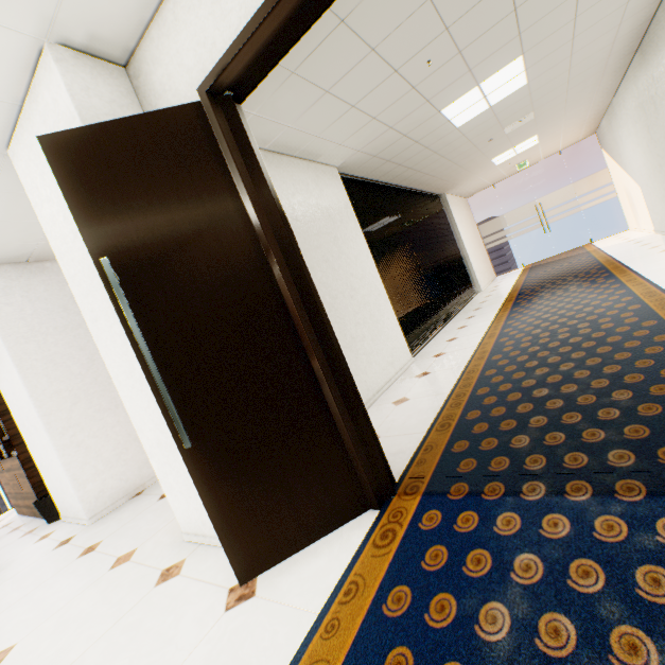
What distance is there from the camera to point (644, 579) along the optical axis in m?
1.06

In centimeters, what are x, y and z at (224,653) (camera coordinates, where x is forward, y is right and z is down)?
(143, -45, 135)

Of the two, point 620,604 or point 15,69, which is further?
point 15,69

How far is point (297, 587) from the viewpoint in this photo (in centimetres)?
163

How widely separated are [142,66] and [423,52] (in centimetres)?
243

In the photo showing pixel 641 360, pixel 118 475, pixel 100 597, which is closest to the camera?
pixel 100 597

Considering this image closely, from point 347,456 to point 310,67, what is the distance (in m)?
2.93

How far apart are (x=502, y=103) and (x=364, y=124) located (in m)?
2.53

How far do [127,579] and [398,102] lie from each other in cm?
494

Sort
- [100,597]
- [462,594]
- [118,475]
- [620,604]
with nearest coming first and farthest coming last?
[620,604] < [462,594] < [100,597] < [118,475]

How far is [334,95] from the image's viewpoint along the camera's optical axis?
10.4 feet

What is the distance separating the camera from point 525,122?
627cm

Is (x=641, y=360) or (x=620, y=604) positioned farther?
(x=641, y=360)

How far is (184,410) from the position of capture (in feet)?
5.71

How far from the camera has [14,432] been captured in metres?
4.56

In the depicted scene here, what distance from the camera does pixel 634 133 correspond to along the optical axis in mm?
6468

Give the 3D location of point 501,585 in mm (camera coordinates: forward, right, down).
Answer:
(1223, 608, 915)

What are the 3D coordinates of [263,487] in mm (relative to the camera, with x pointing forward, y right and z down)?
(1822, -370, 830)

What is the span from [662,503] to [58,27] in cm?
345

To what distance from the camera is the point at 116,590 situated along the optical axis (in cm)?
224

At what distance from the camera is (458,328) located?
6029 mm

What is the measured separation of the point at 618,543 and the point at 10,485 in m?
7.47

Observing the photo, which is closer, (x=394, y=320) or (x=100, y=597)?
(x=100, y=597)
